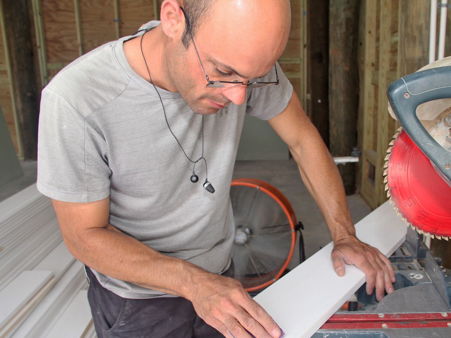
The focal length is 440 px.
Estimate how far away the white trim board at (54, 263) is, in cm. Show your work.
Opposite edges: (33, 269), (63, 241)
Actual span: about 25.3 cm
Apparent span = sqrt((63 - 33)^2 + (269 - 241)^2) = 41 px
Distance = focal length * actual span / apparent span = 440 * 25.3 / 41 = 271.5 cm
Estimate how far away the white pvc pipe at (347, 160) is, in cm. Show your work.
Opposite edges: (333, 160), (359, 159)
Actual span: about 14.0 cm
Apparent span = sqrt((359 - 333)^2 + (160 - 159)^2) = 26 px
Distance = focal length * actual span / apparent span = 440 * 14.0 / 26 = 236.9 cm
